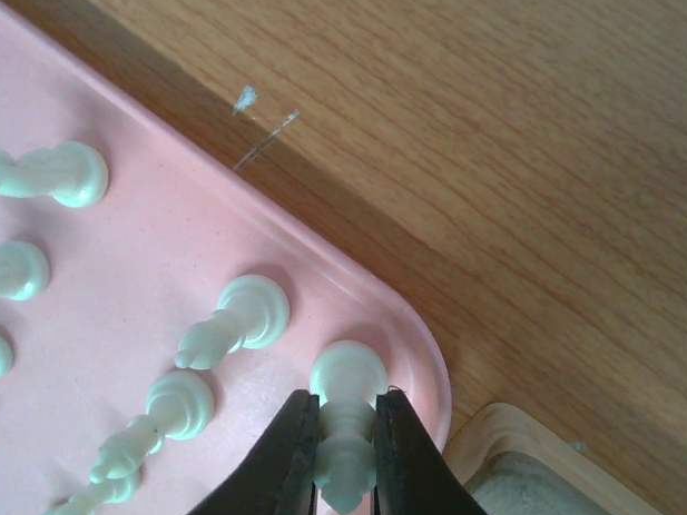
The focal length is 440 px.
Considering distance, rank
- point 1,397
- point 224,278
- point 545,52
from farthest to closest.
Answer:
point 1,397, point 224,278, point 545,52

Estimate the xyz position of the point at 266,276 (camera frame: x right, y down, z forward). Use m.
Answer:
(-0.020, 0.005, 0.116)

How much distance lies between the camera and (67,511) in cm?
11.8

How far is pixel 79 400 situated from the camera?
0.14 metres

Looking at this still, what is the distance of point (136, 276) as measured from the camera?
0.12 metres

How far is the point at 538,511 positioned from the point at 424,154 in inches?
3.23

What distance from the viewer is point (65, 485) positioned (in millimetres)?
144

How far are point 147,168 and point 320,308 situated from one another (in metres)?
0.06

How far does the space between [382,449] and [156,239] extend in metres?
0.09

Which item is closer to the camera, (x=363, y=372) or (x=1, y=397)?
(x=363, y=372)

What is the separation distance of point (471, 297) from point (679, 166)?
5.4 centimetres

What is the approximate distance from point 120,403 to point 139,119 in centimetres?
8.6

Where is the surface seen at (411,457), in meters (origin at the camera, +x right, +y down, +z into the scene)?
(0.010, 0.029, 0.062)

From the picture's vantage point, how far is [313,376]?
0.11 m

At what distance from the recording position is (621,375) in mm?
105

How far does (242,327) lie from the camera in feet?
0.33

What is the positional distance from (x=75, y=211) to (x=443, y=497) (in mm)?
123

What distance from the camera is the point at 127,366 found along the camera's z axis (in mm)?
131

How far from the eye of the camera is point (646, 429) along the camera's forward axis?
0.347 ft

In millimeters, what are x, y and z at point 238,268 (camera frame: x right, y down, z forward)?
(-28, 3, 118)

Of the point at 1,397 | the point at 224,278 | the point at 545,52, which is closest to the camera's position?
the point at 545,52

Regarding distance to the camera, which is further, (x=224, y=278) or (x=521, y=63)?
(x=224, y=278)
